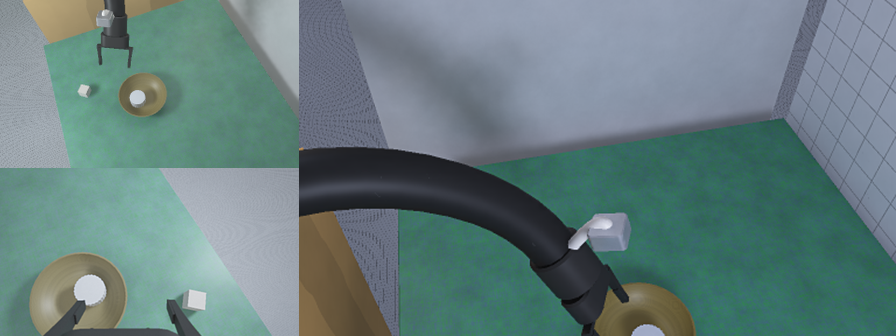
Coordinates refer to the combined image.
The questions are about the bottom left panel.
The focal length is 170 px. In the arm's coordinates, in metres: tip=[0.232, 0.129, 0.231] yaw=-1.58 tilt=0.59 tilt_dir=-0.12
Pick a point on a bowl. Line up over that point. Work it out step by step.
Bowl: at (61, 297)
Going straight down, the gripper lands at: (124, 313)
Error right in the picture ≈ -0.120 m
Error up in the picture ≈ 0.030 m
Picture right, in the arm's axes = (cos(yaw), sin(yaw)) = (cos(-1.58), sin(-1.58)) = (-0.009, -1.000)
Picture up, in the arm's axes = (-sin(yaw), cos(yaw)) = (1.000, -0.009)
Move = error right * picture right + error up * picture up = -0.120 * (-0.009, -1.000) + 0.030 * (1.000, -0.009) = (0.031, 0.120) m
New position = tip + move = (0.232, 0.129) + (0.031, 0.120) = (0.263, 0.249) m
Distance to move = sqrt(0.031^2 + 0.120^2) = 0.124 m
Lined up before moving (within 0.02 m)? 0.124 >= 0.02, so no
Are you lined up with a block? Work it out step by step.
Block: at (194, 300)
Going straight down, the gripper lands at: (124, 313)
Error right in the picture ≈ 0.125 m
Error up in the picture ≈ 0.020 m
Picture right, in the arm's axes = (cos(yaw), sin(yaw)) = (cos(-1.58), sin(-1.58)) = (-0.009, -1.000)
Picture up, in the arm's axes = (-sin(yaw), cos(yaw)) = (1.000, -0.009)
Move = error right * picture right + error up * picture up = 0.125 * (-0.009, -1.000) + 0.020 * (1.000, -0.009) = (0.019, -0.125) m
New position = tip + move = (0.232, 0.129) + (0.019, -0.125) = (0.251, 0.004) m
Distance to move = sqrt(0.019^2 + (-0.125)^2) = 0.126 m
Lined up (within 0.02 m)? 0.126 >= 0.02, so no
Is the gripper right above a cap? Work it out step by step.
Cap: at (90, 290)
Going straight down, the gripper lands at: (124, 313)
Error right in the picture ≈ -0.060 m
Error up in the picture ≈ 0.037 m
Picture right, in the arm's axes = (cos(yaw), sin(yaw)) = (cos(-1.58), sin(-1.58)) = (-0.009, -1.000)
Picture up, in the arm's axes = (-sin(yaw), cos(yaw)) = (1.000, -0.009)
Move = error right * picture right + error up * picture up = -0.060 * (-0.009, -1.000) + 0.037 * (1.000, -0.009) = (0.038, 0.060) m
New position = tip + move = (0.232, 0.129) + (0.038, 0.060) = (0.270, 0.189) m
Distance to move = sqrt(0.038^2 + 0.060^2) = 0.071 m
Lined up (within 0.02 m)? 0.071 >= 0.02, so no
